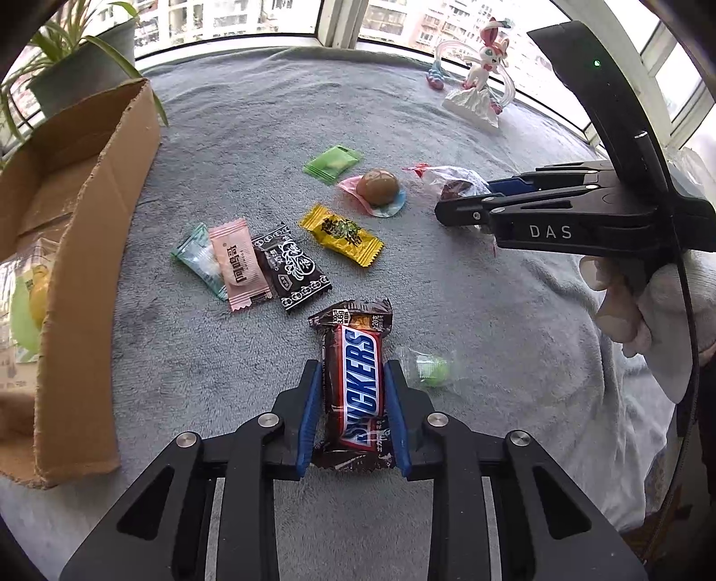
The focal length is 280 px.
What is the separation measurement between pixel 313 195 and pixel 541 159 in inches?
14.82

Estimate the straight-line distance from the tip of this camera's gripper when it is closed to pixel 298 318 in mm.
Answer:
37

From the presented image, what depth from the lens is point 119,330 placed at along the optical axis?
10.9 cm

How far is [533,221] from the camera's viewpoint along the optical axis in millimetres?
92

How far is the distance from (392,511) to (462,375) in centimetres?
8.6

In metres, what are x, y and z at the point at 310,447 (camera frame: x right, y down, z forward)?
(-0.014, 0.049, 0.080)

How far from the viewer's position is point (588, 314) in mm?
193

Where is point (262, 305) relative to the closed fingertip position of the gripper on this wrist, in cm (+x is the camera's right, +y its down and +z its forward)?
(-4.6, -3.1, 0.6)

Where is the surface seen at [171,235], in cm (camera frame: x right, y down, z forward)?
(-11.1, -3.7, 13.8)

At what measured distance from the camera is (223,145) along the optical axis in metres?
0.18

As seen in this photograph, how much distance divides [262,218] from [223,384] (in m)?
0.10

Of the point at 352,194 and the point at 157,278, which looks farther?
the point at 352,194

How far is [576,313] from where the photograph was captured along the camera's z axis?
18.9 cm

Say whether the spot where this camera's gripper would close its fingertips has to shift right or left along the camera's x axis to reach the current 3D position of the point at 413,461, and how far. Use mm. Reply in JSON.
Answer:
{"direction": "right", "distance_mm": 17}

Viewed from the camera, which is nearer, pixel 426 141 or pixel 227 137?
pixel 227 137

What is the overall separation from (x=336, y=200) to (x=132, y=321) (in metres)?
0.15

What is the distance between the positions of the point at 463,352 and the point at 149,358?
17.5cm

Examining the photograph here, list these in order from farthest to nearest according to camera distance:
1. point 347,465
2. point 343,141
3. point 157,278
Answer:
point 343,141 → point 157,278 → point 347,465

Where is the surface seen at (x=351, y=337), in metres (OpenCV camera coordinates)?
(-0.001, 0.018, 0.118)

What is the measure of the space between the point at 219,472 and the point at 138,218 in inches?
6.50

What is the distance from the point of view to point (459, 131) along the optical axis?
0.27m

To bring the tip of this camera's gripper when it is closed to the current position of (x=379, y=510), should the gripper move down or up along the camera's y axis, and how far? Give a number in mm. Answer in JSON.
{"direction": "down", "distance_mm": 72}

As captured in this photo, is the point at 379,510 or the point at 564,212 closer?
the point at 564,212

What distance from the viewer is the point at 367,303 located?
0.442 feet

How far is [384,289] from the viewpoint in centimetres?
15.6

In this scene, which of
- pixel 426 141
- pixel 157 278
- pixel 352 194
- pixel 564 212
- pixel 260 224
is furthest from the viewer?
pixel 426 141

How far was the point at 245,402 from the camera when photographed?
11.6cm
